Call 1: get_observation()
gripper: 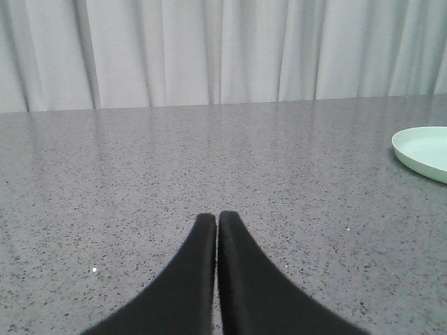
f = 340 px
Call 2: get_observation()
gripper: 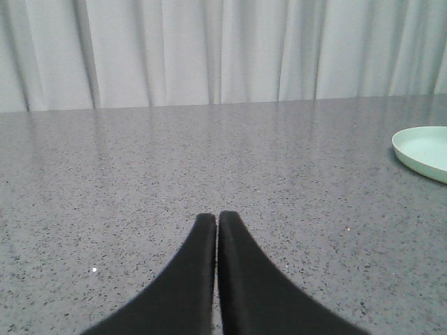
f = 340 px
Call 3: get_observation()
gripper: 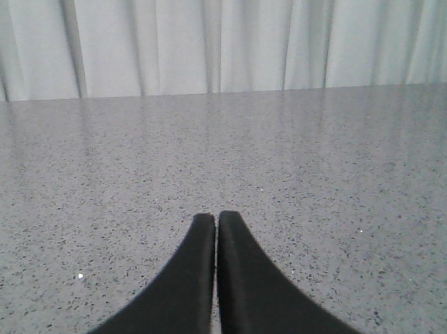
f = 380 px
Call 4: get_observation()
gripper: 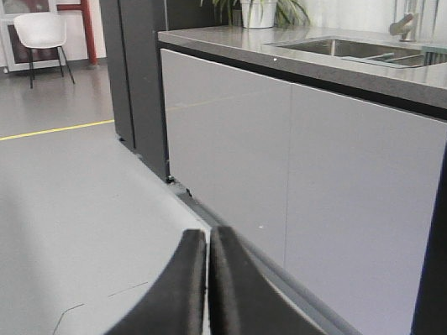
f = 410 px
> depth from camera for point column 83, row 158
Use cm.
around 259.8 cm
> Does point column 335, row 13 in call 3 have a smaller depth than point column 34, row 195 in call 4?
yes
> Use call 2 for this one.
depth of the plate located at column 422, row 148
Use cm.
around 49.8 cm
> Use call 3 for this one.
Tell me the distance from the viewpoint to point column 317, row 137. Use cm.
around 52.0 cm
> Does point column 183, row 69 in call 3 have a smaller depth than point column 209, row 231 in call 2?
no
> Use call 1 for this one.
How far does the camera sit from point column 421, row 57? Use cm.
around 78.6 cm
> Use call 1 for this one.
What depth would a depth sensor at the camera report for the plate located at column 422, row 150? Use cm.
around 49.1 cm
